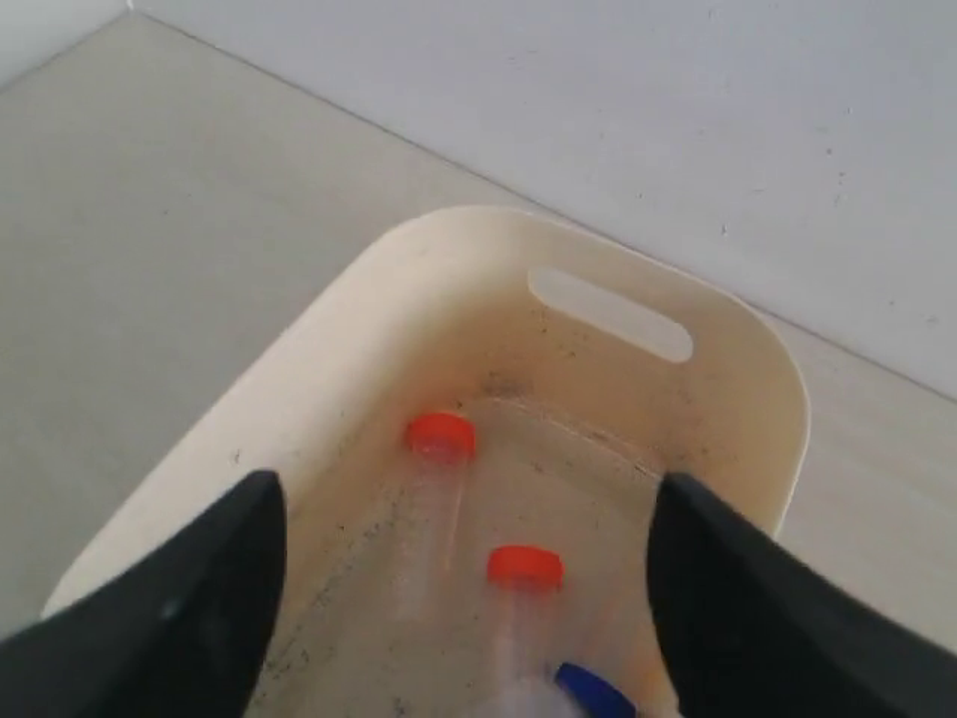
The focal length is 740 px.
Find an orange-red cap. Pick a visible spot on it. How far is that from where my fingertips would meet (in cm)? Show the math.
Where the fingertips would meet: pixel (472, 522), depth ~ 12.0 cm
Orange-red cap: pixel (536, 567), depth ~ 33.9 cm
Forward = object depth - fingertip depth = 33.9 - 12.0 = 21.9 cm
Right of the fingertips ~ 2.8 cm
Down from the fingertips ~ 7.9 cm
Distance = sqrt(forward**2 + right**2 + down**2) = sqrt(21.9**2 + 2.8**2 + 7.9**2) = 23.4 cm
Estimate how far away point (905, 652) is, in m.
0.071
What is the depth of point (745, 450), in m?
0.278
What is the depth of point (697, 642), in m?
0.098
